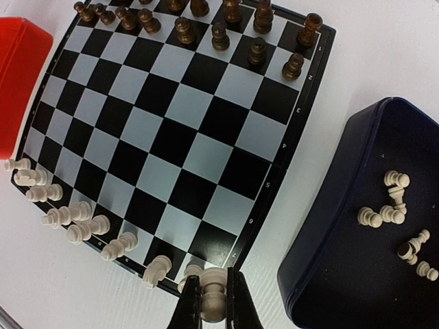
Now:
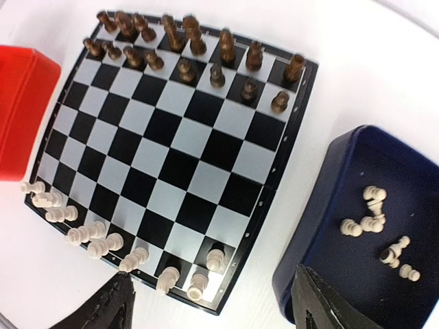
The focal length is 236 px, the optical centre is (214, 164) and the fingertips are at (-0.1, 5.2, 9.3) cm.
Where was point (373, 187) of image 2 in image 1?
[395, 172]
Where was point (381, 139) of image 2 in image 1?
[407, 116]
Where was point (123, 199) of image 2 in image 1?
[111, 176]
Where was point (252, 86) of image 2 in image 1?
[260, 47]
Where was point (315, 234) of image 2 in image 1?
[331, 223]
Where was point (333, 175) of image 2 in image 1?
[353, 155]
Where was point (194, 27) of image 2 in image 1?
out of view
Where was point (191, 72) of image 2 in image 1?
[190, 32]
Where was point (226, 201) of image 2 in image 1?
[227, 181]
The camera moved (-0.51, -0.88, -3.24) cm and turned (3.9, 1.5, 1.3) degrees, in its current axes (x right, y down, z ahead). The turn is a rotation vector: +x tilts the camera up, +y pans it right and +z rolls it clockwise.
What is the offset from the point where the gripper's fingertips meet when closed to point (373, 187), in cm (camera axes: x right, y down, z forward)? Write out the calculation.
In image 1: (395, 172)
Lens distortion: too large to triangulate
Depth ~ 20.7 cm
Right of the camera ~ 16.6 cm
Down from the camera ~ 2.3 cm
From the fingertips = (right, down, depth) - fingertips = (16.6, 2.3, 20.7) - (-0.1, 5.2, 9.3) = (16.7, -2.9, 11.4) cm
Between the fingers? no
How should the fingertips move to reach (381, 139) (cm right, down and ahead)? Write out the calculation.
In image 1: (407, 116)
Lens distortion: too large to triangulate
Depth ~ 18.1 cm
Right of the camera ~ 15.5 cm
Down from the camera ~ -2.4 cm
From the fingertips = (right, down, depth) - fingertips = (15.5, -2.4, 18.1) - (-0.1, 5.2, 9.3) = (15.6, -7.6, 8.8) cm
Between the fingers? no
